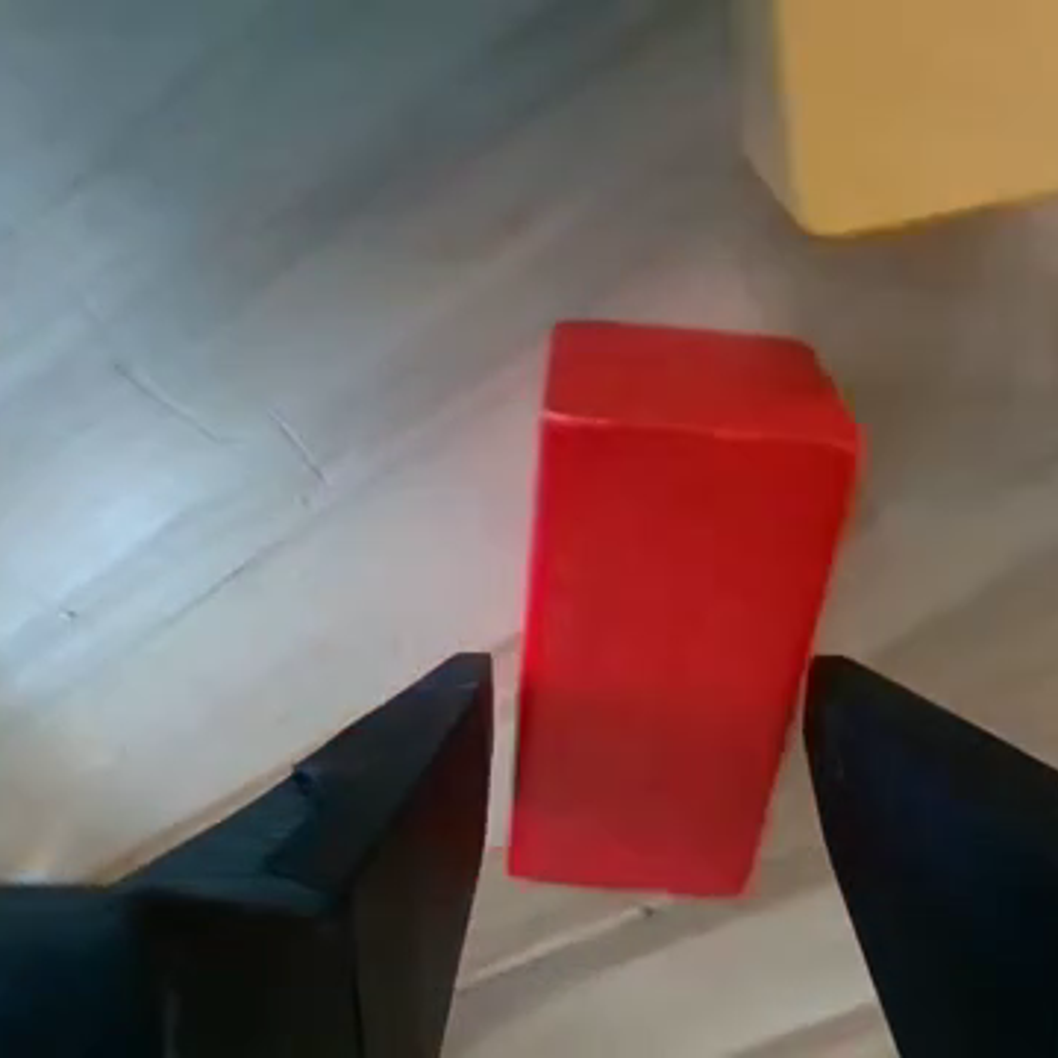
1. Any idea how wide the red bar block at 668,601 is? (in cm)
About 2.9 cm.
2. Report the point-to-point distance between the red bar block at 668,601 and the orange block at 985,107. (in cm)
About 5.0 cm.
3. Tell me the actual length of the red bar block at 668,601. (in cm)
About 6.6 cm.
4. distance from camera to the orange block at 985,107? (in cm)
About 6.8 cm.
